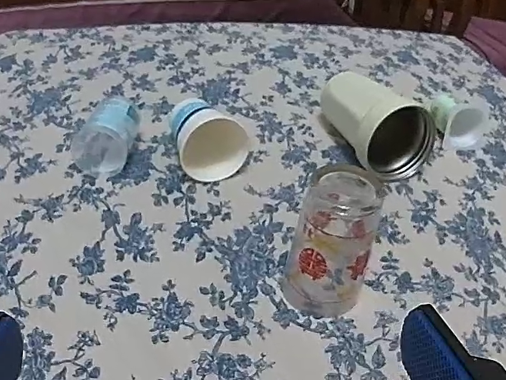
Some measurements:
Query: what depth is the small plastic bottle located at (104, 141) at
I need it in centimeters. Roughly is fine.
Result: Approximately 47 centimeters
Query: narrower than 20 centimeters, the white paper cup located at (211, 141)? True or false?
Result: True
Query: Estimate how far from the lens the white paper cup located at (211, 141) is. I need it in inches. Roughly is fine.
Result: Approximately 19 inches
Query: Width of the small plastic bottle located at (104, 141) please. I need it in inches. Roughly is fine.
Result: Approximately 2 inches
